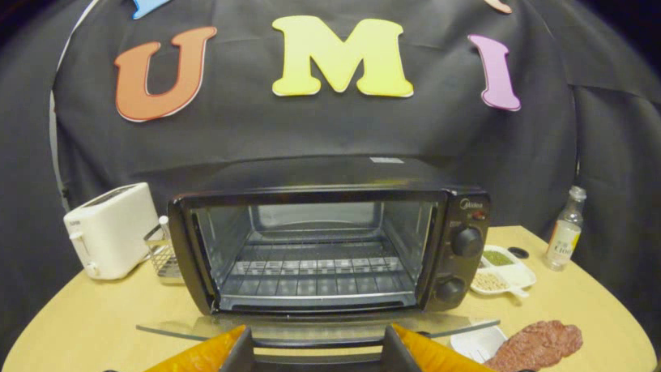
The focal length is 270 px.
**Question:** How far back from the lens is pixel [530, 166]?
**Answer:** 68 cm.

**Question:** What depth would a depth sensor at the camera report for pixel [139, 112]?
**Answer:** 54 cm.

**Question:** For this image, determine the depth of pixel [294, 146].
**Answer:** 61 cm.

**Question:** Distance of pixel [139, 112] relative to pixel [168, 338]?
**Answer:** 62 cm.

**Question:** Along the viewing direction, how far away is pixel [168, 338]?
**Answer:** 24 cm.

